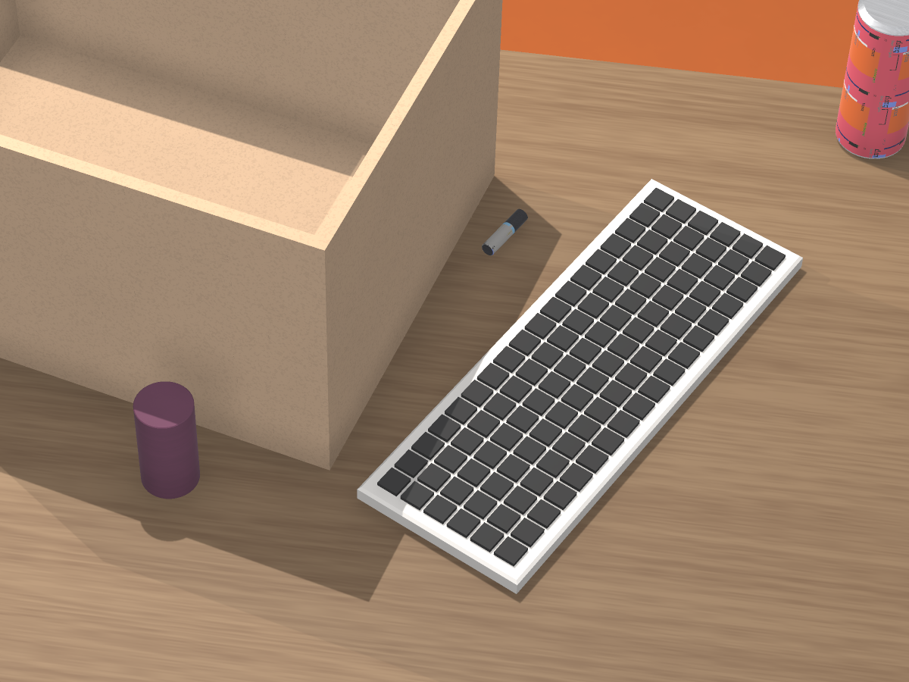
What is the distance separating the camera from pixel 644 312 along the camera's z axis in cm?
189.5

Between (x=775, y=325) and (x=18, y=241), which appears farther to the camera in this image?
(x=775, y=325)

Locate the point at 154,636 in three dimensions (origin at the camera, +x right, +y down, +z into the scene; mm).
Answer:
(-193, 190, 1730)

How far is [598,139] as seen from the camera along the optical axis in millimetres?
2029

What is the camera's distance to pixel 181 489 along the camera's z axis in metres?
1.797

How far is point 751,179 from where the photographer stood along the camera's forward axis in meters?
2.005

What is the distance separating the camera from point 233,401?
71.11 inches

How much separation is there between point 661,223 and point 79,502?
46.9cm

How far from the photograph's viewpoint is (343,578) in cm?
176.3

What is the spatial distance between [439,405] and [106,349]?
22.9 cm

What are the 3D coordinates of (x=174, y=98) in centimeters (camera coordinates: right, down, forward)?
(-21.2, -18.4, 204.4)

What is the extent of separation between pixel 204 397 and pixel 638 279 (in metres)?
0.325

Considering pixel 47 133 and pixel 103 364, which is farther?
pixel 47 133

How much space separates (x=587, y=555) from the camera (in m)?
1.779

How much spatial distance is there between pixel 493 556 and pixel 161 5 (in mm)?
515

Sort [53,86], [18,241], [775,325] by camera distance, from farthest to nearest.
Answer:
[53,86] > [775,325] > [18,241]

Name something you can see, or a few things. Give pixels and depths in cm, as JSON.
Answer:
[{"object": "keyboard", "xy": [579, 385], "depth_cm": 185.5}, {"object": "battery", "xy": [504, 232], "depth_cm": 195.2}]

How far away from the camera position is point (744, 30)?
3427 millimetres
